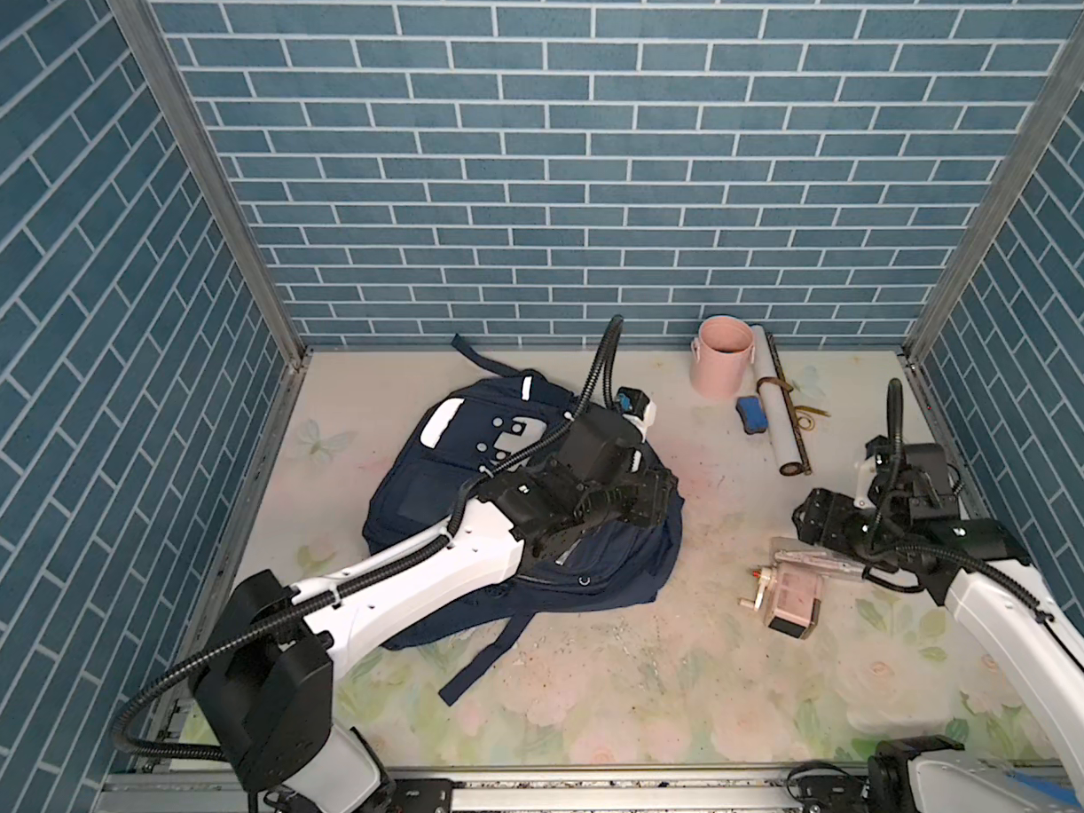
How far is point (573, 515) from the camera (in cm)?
60.9
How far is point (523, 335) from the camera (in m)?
1.27
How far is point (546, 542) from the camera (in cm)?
57.0
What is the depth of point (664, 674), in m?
0.86
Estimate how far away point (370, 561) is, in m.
0.49
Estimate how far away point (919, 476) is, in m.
0.62
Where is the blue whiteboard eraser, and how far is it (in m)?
(755, 419), 1.122 m
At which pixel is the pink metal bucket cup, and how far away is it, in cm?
(723, 351), 109.1 cm
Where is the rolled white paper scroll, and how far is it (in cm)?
(777, 404), 112.9 cm
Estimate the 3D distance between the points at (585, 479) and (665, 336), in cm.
70.6
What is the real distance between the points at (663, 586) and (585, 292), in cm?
53.5
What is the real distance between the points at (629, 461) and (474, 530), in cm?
16.5
